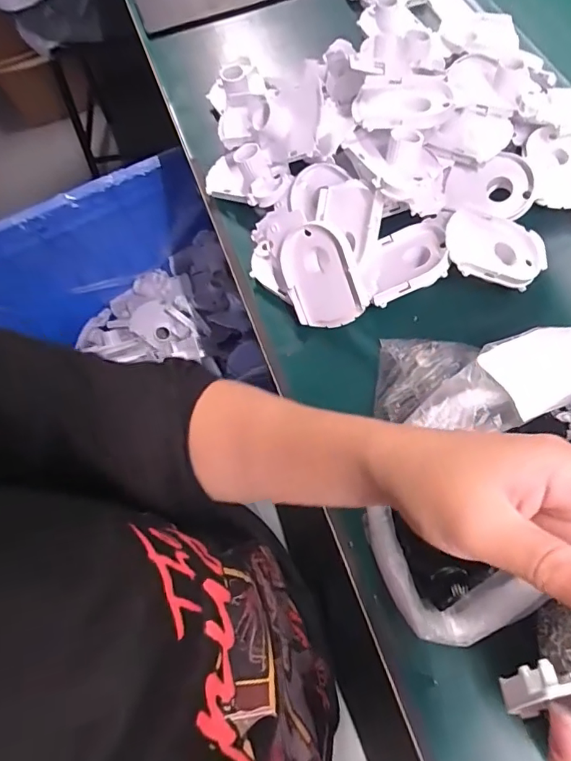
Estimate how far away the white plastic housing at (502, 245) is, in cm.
43.5
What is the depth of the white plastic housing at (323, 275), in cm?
42.1
